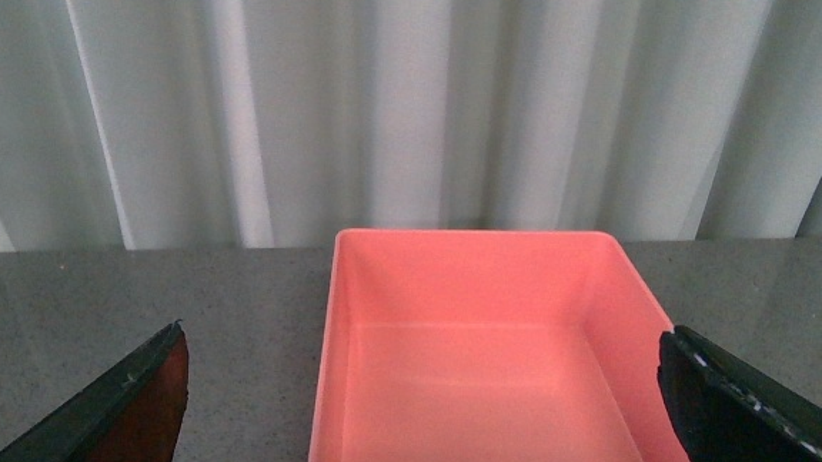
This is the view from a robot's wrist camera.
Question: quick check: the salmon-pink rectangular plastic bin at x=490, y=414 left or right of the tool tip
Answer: Easy: right.

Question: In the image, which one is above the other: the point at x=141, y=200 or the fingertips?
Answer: The point at x=141, y=200 appears above the fingertips in the image.

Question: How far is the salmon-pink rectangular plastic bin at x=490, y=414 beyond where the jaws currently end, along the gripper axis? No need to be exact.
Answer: 23 cm from the fingertips.

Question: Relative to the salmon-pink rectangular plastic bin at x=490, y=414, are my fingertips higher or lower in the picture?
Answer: The fingertips are higher in the picture.

